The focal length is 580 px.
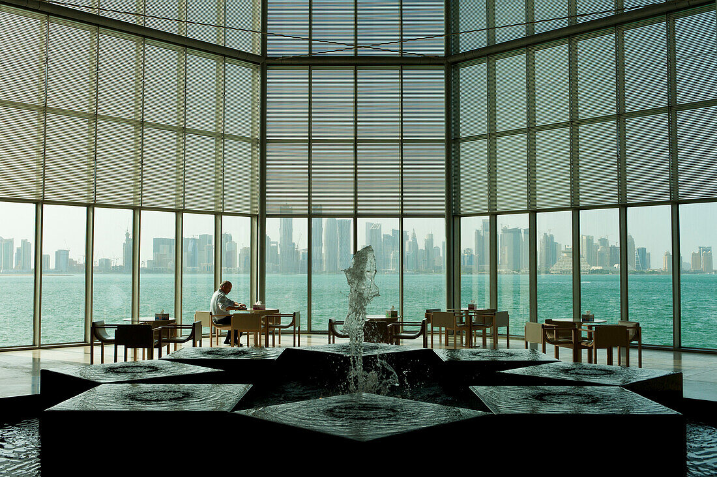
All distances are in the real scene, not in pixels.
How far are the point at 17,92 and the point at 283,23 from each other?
15.7 feet

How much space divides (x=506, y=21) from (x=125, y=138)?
275 inches

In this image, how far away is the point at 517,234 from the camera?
10.4 meters

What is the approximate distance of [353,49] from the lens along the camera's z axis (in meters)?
11.1

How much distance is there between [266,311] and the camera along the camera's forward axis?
28.6 feet

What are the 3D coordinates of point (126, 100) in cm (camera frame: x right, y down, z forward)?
(-383, -228, 963)

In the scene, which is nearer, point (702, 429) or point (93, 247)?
point (702, 429)

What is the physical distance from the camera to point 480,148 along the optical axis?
420 inches

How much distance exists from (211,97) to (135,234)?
2820 millimetres

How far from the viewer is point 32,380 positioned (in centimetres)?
596

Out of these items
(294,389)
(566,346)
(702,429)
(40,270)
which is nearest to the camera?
(702,429)

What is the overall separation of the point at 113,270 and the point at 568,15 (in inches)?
350

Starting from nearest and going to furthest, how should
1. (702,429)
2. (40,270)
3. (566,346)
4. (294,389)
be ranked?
(702,429)
(294,389)
(566,346)
(40,270)

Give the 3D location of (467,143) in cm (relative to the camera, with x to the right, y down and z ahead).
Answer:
(203, -177, 1081)

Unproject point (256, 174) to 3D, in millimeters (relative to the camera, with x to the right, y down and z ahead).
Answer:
(-1916, -1193, 10945)

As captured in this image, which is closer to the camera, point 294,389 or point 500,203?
point 294,389

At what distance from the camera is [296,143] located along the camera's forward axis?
10945 millimetres

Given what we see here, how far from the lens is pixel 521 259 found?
1038 cm

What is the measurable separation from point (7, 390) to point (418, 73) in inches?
334

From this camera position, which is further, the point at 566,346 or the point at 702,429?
the point at 566,346

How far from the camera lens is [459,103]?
11.0 meters

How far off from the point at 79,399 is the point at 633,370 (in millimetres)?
3634

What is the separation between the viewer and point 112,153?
31.1 feet
